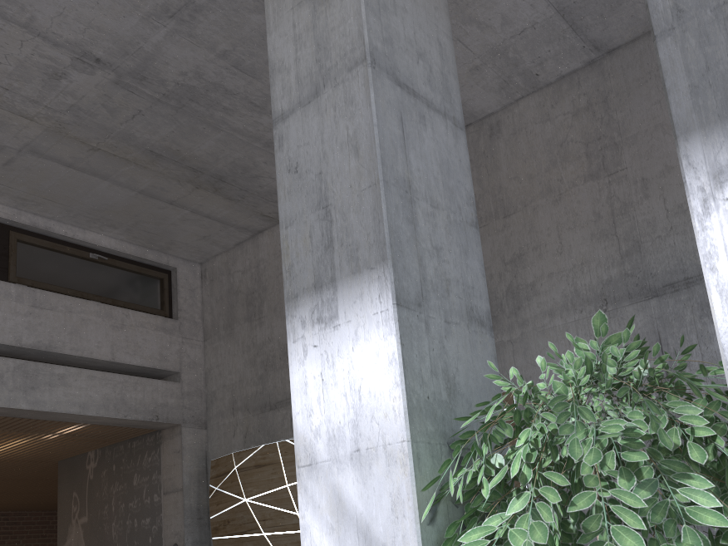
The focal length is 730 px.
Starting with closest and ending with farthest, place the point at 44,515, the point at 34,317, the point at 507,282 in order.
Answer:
1. the point at 507,282
2. the point at 34,317
3. the point at 44,515

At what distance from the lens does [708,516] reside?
4.16 ft

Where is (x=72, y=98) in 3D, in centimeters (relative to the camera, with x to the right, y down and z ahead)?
(-210, -124, 555)

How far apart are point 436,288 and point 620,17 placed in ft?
13.0

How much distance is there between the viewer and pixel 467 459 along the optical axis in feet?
5.50

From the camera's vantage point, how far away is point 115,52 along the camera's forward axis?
5.16 metres

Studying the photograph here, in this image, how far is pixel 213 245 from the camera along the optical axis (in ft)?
26.2

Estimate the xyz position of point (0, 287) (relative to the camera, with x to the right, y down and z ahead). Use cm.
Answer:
(-319, 14, 652)

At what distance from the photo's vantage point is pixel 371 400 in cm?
186

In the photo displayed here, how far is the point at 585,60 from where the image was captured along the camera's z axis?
565 centimetres

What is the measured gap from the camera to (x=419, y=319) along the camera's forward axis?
1.95m

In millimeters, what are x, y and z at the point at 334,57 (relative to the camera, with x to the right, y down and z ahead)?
(-86, -625, 2266)

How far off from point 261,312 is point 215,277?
933 mm

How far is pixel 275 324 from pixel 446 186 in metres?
5.21

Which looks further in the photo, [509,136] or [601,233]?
[509,136]

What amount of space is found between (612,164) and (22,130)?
14.5 feet

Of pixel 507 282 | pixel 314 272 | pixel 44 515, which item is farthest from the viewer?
pixel 44 515

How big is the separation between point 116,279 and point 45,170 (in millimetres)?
1531

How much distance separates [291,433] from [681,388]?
18.1ft

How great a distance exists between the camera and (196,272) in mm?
8299

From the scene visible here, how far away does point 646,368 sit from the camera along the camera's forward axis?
1606 millimetres

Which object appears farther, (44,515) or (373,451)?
(44,515)
